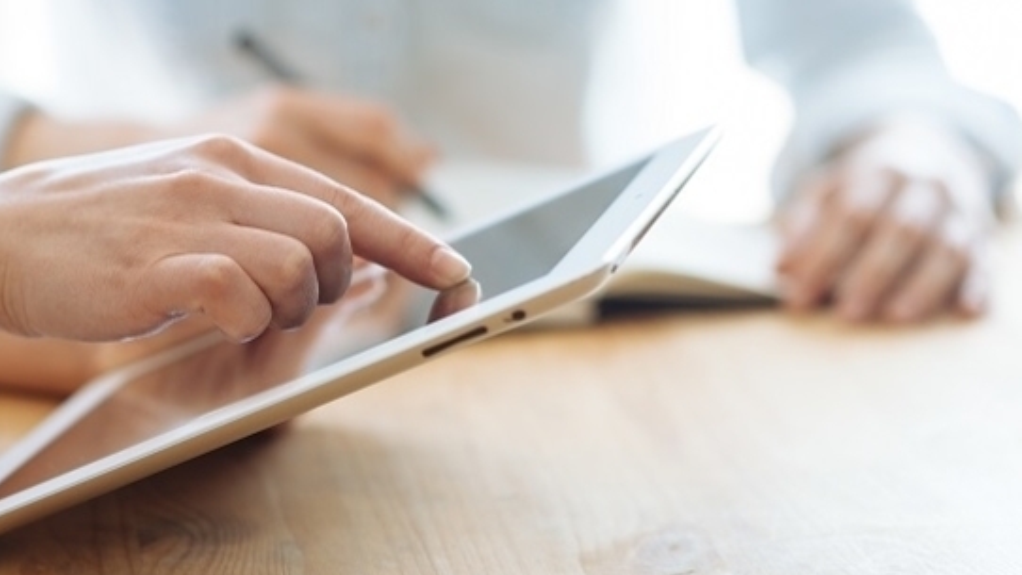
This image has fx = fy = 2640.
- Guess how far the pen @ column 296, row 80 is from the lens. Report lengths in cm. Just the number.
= 114.3
